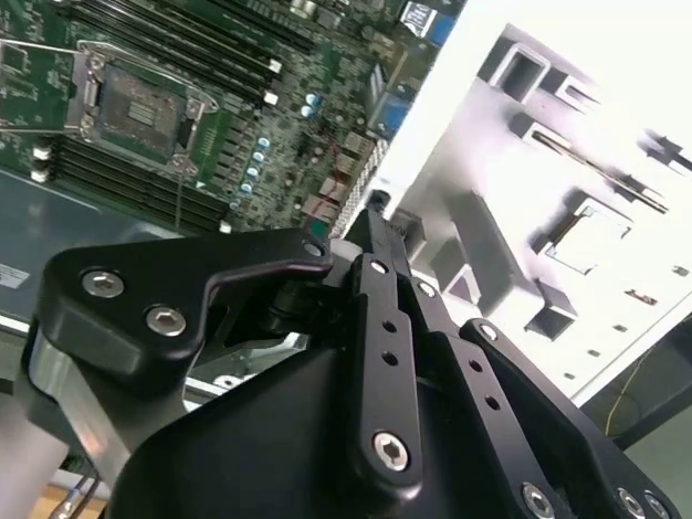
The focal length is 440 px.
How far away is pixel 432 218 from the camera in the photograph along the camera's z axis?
0.385 metres

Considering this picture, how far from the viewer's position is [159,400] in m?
0.072

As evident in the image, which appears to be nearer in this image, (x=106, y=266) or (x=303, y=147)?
(x=106, y=266)

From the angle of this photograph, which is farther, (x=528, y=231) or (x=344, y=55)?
(x=528, y=231)

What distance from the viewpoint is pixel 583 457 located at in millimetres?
88

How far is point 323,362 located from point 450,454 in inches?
1.14

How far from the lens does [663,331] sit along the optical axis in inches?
17.82

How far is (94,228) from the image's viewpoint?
0.346m

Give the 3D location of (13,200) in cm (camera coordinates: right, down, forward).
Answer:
(-25.3, -4.5, 32.9)

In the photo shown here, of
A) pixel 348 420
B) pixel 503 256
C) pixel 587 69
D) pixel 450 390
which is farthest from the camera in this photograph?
pixel 587 69

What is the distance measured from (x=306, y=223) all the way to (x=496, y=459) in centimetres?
31.2

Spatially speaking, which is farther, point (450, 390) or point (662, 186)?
point (662, 186)

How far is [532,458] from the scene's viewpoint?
0.075 metres

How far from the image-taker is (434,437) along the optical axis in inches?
3.19

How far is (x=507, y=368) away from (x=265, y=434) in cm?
6.8

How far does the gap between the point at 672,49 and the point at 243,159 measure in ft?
1.070

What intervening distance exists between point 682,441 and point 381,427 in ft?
7.149

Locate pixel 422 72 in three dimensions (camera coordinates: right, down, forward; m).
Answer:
(0.036, -0.088, 0.205)

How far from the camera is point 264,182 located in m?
0.356

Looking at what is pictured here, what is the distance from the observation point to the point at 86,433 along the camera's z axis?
0.229 ft

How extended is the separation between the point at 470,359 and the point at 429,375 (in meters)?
0.010

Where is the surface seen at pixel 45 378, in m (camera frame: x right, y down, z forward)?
(-0.053, 0.021, 0.076)

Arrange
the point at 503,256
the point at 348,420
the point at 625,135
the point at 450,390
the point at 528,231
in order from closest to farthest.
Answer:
the point at 348,420
the point at 450,390
the point at 503,256
the point at 625,135
the point at 528,231
